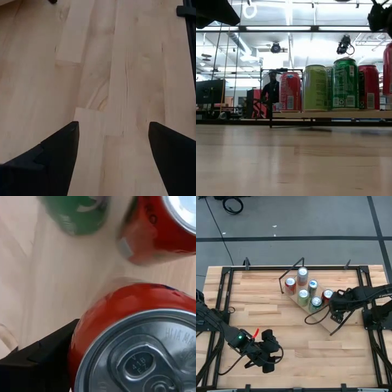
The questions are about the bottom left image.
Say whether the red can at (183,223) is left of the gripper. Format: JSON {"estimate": false}
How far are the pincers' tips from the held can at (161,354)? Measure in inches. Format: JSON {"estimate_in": 2}
